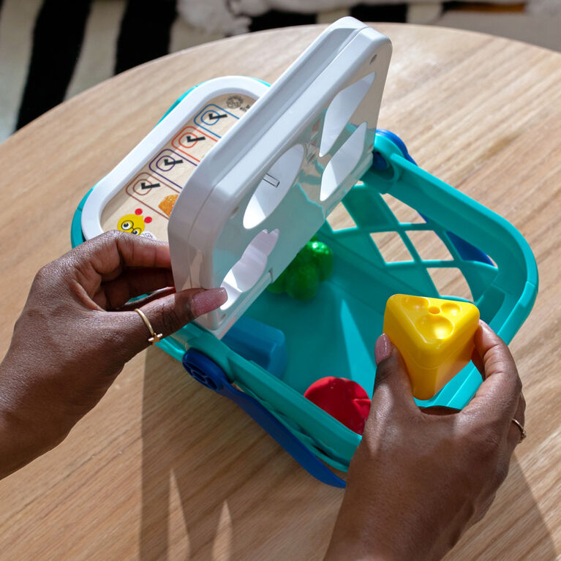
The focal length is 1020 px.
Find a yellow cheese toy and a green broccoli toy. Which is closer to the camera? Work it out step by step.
Yellow cheese toy: pixel (431, 338), depth ≈ 50.4 cm
Green broccoli toy: pixel (305, 271), depth ≈ 66.1 cm
Comparison: 50.4 < 66.1
Answer: yellow cheese toy
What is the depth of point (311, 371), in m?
0.654
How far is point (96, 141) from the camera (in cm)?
72.0
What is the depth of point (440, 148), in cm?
71.0
